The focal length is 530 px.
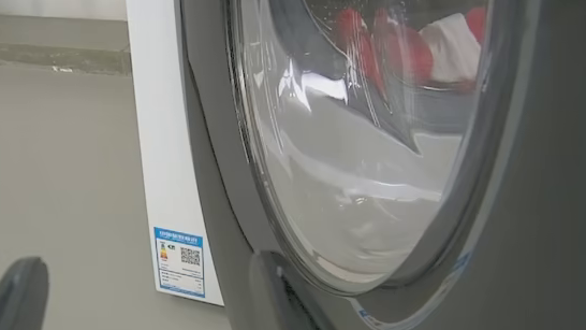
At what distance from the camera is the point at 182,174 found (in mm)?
575

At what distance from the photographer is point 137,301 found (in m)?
0.700

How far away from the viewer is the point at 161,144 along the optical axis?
22.05 inches

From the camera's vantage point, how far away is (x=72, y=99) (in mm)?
1191

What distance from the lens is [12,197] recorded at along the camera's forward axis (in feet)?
2.827

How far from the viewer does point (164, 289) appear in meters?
0.686

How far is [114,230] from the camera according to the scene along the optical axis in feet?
2.671

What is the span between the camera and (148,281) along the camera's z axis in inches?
28.88
